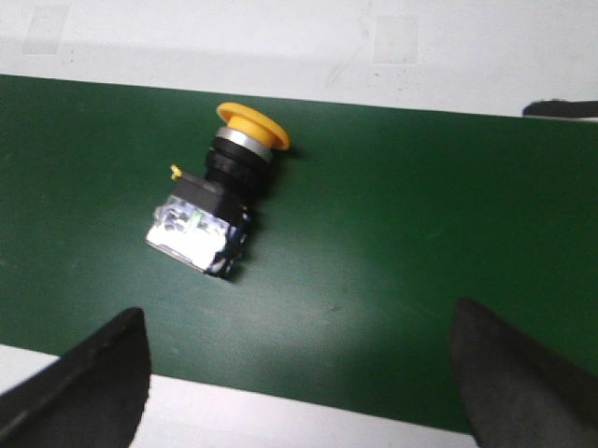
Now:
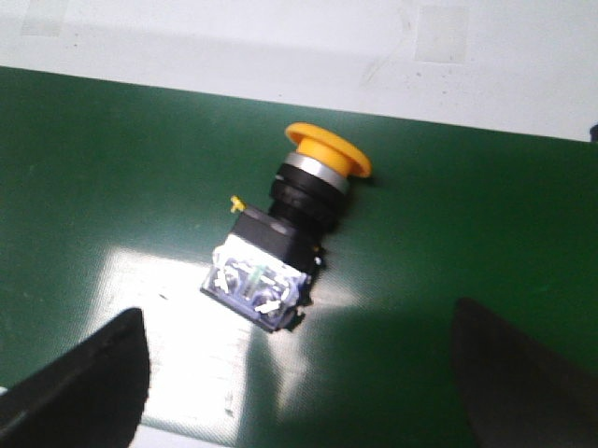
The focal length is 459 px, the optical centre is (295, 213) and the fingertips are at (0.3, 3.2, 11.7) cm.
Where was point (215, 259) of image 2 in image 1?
[157, 217]
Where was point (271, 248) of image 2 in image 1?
[203, 205]
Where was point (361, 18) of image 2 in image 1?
[325, 28]
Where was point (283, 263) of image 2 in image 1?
[213, 216]
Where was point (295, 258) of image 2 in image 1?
[224, 212]
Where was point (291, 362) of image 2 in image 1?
[227, 304]
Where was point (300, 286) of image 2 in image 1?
[226, 233]
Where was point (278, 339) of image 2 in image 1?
[216, 286]
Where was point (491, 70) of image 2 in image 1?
[439, 69]
